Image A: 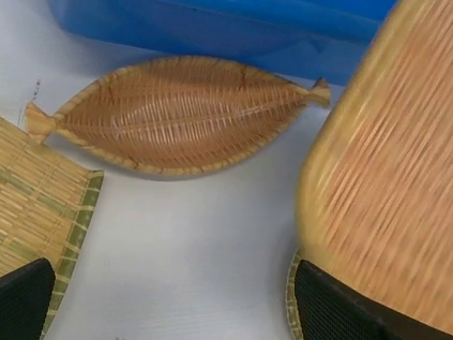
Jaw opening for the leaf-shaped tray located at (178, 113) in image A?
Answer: ~107 millimetres
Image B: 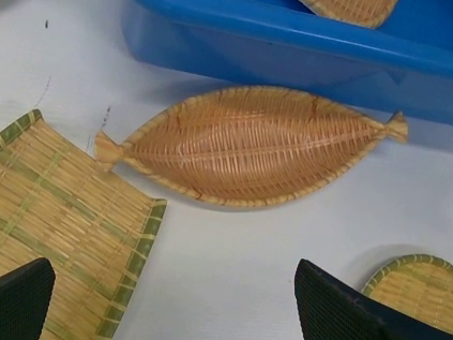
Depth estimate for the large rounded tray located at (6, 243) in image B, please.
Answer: ~318 millimetres
